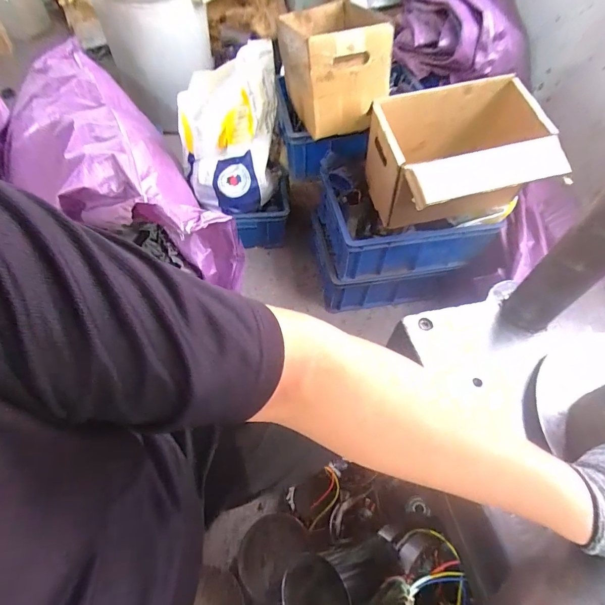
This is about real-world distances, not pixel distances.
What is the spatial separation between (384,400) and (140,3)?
4.490 feet

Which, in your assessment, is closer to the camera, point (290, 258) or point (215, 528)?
point (215, 528)

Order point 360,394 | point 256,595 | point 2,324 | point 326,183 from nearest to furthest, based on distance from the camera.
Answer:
1. point 2,324
2. point 360,394
3. point 256,595
4. point 326,183

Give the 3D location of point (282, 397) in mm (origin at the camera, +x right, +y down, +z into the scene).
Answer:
(-14, 69, 269)

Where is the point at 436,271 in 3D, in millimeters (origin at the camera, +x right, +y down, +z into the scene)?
(356, -81, 991)

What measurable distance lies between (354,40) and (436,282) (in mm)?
602

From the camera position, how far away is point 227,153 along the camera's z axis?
99.2 centimetres

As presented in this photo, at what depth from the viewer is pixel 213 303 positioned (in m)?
0.243

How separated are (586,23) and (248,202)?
3.195 ft

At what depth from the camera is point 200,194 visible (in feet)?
3.368

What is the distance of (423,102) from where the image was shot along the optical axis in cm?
80.4

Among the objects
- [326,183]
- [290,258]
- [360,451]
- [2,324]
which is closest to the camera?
[2,324]

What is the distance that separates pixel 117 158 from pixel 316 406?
640mm

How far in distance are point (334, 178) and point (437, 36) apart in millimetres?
499

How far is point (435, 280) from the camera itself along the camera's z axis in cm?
101.4

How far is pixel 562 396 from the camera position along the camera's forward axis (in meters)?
0.478

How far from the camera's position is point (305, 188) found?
1.117 metres

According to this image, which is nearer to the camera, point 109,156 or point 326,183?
point 109,156

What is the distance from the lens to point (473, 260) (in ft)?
3.256

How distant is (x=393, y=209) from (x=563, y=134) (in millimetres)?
601

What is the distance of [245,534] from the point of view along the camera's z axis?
2.451 ft

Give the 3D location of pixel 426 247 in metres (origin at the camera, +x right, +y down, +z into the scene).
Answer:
(0.306, -0.136, 0.916)

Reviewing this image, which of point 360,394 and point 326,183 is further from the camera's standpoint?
point 326,183
